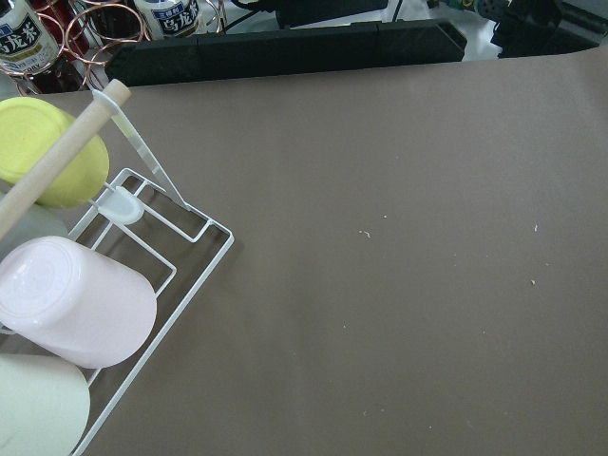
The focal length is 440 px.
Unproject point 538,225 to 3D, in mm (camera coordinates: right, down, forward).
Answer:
(229, -5, 432)

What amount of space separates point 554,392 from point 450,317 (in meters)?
0.105

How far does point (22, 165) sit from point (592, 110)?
53.7cm

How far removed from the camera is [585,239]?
427 millimetres

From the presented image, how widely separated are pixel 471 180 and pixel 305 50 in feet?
0.719

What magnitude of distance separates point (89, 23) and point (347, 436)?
1.885ft

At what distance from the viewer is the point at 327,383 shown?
38.2 centimetres

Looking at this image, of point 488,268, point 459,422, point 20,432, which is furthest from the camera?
point 488,268

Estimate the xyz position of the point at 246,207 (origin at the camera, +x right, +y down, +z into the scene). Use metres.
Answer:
(-0.057, -0.023, 0.437)

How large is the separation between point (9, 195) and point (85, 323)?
0.084m

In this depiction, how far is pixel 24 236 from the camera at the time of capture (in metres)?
0.290

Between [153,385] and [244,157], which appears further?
[244,157]

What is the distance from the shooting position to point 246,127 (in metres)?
0.469

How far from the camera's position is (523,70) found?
49.6 cm

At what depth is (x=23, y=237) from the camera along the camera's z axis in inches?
11.39

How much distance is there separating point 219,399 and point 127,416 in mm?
78

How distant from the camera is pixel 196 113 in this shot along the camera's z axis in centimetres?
47.4

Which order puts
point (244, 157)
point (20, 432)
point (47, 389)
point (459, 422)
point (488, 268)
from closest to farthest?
point (20, 432)
point (47, 389)
point (459, 422)
point (488, 268)
point (244, 157)

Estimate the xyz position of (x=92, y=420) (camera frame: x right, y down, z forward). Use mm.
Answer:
(-178, 160, 371)

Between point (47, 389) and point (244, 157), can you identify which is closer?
point (47, 389)

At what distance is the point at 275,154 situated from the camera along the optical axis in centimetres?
45.8

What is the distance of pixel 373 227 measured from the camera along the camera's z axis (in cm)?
43.1
